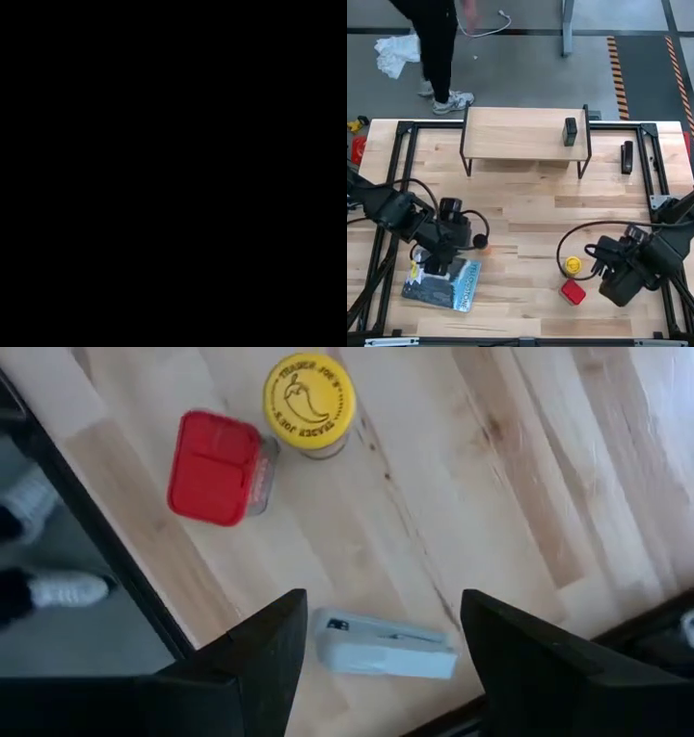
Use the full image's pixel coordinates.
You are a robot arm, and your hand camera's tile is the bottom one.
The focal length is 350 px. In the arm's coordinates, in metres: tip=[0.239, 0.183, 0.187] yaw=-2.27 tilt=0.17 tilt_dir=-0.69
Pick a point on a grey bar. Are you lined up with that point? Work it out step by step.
Grey bar: pixel (387, 648)
Going straight down, the gripper lands at: (367, 521)
Gap right in the picture ~ 0.016 m
Gap up in the picture ~ -0.096 m
Picture right, in the arm's axes = (cos(yaw), sin(yaw)) = (cos(-2.27), sin(-2.27)) = (-0.644, -0.765)
Picture up, in the arm's axes = (-sin(yaw), cos(yaw)) = (0.765, -0.644)
Move = gap right * picture right + gap up * picture up = 0.016 * (-0.644, -0.765) + (-0.096) * (0.765, -0.644) = (-0.084, 0.050) m
Goal = tip + move = (0.239, 0.183) + (-0.084, 0.050) = (0.155, 0.233) m
Length of the move = sqrt((-0.084)**2 + 0.050**2) = 0.098 m
Lined up (within 0.02 m)? 0.098 >= 0.02, so no
